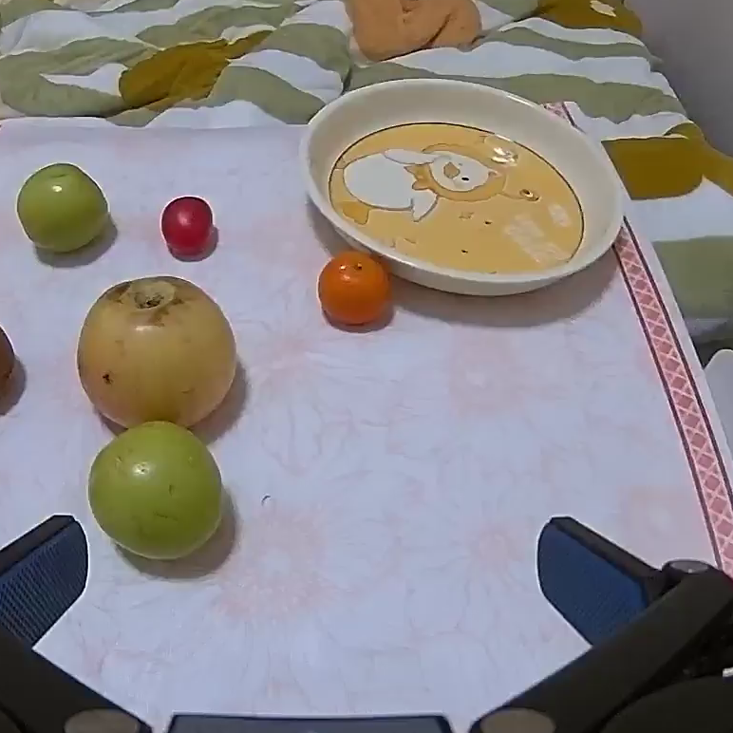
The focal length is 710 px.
Q: In a list sorted by decreasing x-coordinate, would an object exactly at the image centre come after or before the green apple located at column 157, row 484?
A: Before
Q: For a person standing where the camera is and facing the same way, which hand, left or right, is farther from the green apple?
A: Right
